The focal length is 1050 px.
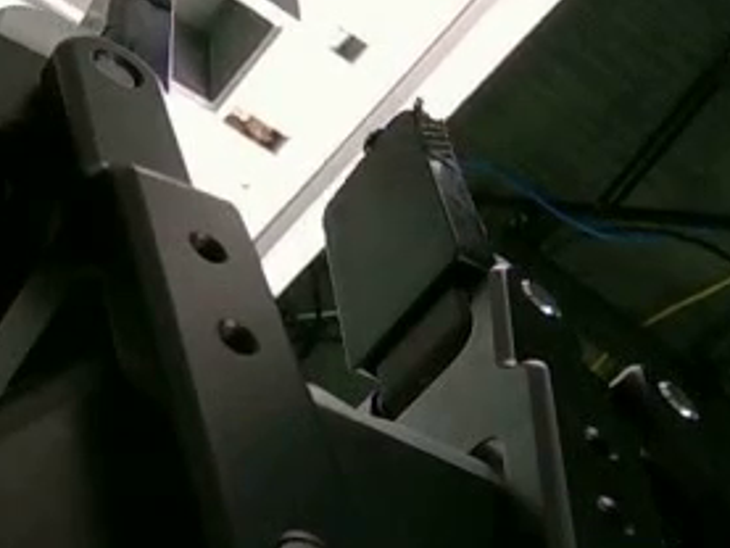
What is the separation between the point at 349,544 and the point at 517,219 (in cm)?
133.5

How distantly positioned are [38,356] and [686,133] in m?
1.325

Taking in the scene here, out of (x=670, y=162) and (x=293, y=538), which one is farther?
(x=670, y=162)

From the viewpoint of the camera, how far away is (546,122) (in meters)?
1.317

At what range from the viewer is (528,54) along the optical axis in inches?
49.57

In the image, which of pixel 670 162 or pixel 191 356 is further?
pixel 670 162

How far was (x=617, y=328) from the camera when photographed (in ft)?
4.955

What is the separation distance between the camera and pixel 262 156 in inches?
13.52

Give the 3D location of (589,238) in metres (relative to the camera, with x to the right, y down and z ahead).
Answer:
(0.284, -0.046, 1.416)

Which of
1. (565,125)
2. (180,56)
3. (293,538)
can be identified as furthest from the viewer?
(565,125)

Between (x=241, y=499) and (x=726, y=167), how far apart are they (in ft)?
4.578

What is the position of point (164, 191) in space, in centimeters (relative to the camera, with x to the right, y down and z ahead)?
(-1.9, -0.8, 9.5)

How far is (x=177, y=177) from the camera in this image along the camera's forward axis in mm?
103

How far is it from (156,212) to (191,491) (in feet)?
0.099

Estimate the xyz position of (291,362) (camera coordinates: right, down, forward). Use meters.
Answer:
(-0.006, 0.007, 0.087)

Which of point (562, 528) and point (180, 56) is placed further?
point (180, 56)

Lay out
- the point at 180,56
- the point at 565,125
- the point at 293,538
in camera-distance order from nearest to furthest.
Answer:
the point at 293,538, the point at 180,56, the point at 565,125

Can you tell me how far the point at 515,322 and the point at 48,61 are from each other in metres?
0.060

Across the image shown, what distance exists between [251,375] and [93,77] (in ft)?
0.142

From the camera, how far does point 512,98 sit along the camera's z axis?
129.2 centimetres

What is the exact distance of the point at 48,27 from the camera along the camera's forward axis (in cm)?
12.5

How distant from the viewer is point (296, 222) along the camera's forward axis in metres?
0.360

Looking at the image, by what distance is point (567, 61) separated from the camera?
1272 millimetres
